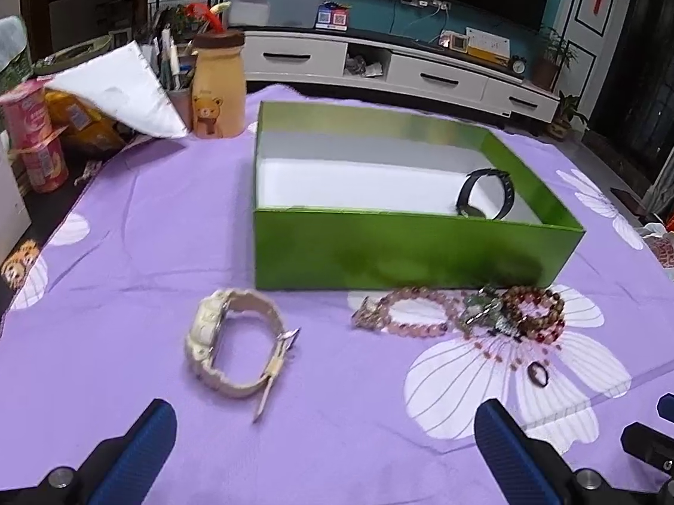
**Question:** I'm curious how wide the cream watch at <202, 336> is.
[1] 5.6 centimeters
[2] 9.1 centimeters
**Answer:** 1

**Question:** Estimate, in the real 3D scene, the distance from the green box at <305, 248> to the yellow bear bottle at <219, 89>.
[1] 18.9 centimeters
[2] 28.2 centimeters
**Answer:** 2

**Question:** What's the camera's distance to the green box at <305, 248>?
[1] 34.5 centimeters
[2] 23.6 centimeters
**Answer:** 2

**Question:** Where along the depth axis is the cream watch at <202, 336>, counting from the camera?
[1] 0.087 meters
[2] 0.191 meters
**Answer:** 2

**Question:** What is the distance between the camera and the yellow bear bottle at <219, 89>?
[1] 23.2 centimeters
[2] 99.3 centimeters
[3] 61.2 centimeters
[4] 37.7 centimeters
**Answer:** 4

